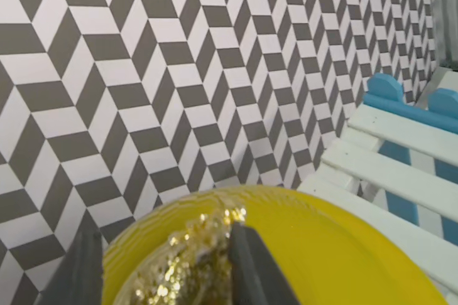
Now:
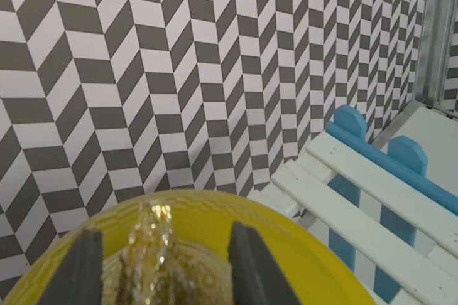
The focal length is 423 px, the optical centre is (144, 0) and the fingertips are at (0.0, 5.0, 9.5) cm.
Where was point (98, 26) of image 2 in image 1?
[125, 51]
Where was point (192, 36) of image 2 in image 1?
[213, 44]
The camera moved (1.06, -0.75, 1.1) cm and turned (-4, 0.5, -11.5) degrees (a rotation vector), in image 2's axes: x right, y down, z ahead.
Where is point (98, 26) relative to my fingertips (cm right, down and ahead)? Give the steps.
Same point in image 1: (125, 51)
Lens distortion: small
With the camera's turn undone = (125, 51) rotated by (4, -0.5, 11.5) degrees = (115, 16)
Parallax in x = 115 - 98 = 17 px
Pixels from centre = 115 - 144 = -29 px
Depth = (focal length * move right - pixels from centre * move ahead) / parallax = (423 * 1.06 - (-29) * 1.1) / 17 = (448.38 - (-31.9)) / 17 = 480.28 / 17 = 28.3 cm
Right of the camera = (x - centre x) * depth / focal length = (98 - 144) * 28.3 / 423 = -3.1 cm
Down from the camera = (y - centre y) * depth / focal length = (26 - 0) * 28.3 / 423 = 1.7 cm
From the fingertips = (right, down, depth) - fingertips = (-3.1, 1.7, 28.3) - (0.0, 5.0, 9.5) = (-3.1, -3.3, 18.8) cm
Would closing now pinch that exact spot? no
